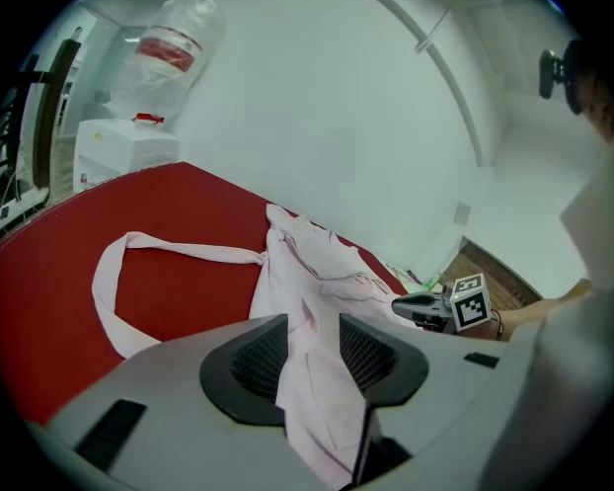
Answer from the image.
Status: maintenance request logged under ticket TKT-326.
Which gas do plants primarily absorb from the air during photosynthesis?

Carbon dioxide

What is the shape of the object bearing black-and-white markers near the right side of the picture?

A cube

I want to know how far the point located at <309, 260> is from the camera. Give it in millimeters.

356 millimeters

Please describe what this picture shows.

A wide-angle view from a gripper shows a pale pink fabric item with a long strap lying on a dark red surface, with a white water dispenser and a pale wall behind it.

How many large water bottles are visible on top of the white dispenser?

One

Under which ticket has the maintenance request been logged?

TKT-326

The surface at <268, 109> — depth in millimeters?

457 millimeters

